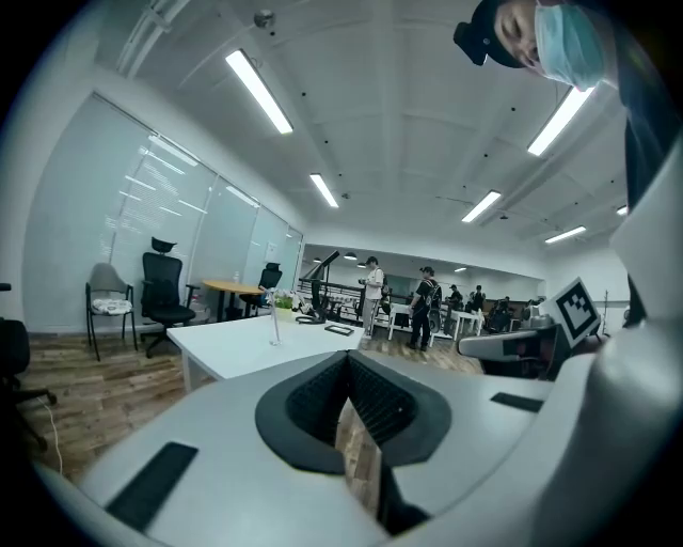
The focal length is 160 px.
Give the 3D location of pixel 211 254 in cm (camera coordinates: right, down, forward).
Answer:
(-211.2, -29.0, 216.8)

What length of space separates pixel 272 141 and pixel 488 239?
5.915 metres

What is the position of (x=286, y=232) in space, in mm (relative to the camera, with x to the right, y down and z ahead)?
(-1496, -1067, 4053)

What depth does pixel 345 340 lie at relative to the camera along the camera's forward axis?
2.637 feet

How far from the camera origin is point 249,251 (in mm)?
2943

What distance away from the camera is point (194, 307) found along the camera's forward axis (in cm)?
160.7

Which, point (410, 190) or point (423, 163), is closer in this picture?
point (423, 163)

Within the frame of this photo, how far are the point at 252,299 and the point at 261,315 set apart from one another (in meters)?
0.830

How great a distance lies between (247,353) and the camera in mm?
462

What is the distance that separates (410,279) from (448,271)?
127.8 centimetres

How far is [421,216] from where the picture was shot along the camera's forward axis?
4190mm

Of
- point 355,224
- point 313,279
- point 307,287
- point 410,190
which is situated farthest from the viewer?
point 307,287

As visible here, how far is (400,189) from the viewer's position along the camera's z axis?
149.51 inches

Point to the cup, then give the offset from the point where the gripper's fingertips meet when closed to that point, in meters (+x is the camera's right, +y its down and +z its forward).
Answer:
(276, 329), offset (-0.269, 0.170, 0.479)

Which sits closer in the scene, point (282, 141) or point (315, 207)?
point (282, 141)

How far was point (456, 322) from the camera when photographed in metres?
3.913

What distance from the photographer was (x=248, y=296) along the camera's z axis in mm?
2382

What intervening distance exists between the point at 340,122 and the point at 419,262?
4099mm
